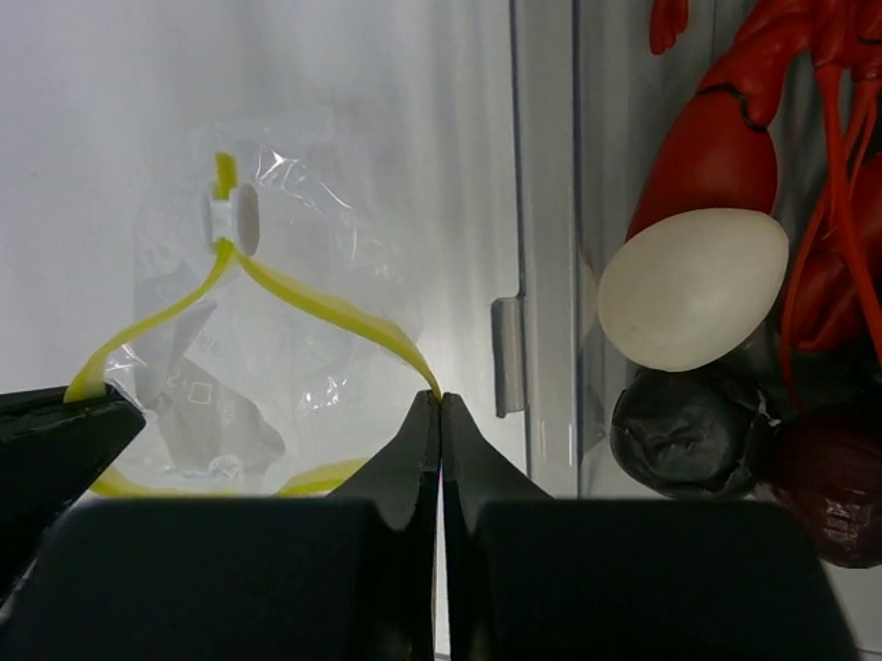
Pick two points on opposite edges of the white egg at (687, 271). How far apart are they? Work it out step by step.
Physical span ≈ 4.5 cm
Edge pixels: (656, 225), (737, 345)
Apparent span = sqrt((737 - 656)^2 + (345 - 225)^2) = 145 px
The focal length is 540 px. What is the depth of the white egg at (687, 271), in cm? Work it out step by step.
Depth = focal length * physical span / apparent span = 540 * 4.5 / 145 = 16.8 cm
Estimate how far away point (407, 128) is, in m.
0.23
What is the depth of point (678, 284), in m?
0.16
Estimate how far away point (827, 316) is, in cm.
18.8
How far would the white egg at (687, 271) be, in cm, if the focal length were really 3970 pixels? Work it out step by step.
Depth = focal length * physical span / apparent span = 3970 * 4.5 / 145 = 123.2 cm
